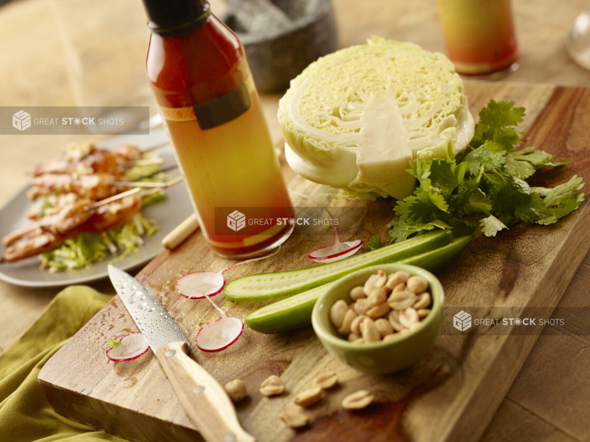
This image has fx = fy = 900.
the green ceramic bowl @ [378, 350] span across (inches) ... 2.6
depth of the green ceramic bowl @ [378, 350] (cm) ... 46.5
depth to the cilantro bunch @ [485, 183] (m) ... 0.567
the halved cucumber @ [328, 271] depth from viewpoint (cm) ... 55.6
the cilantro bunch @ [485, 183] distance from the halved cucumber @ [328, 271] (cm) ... 11.4
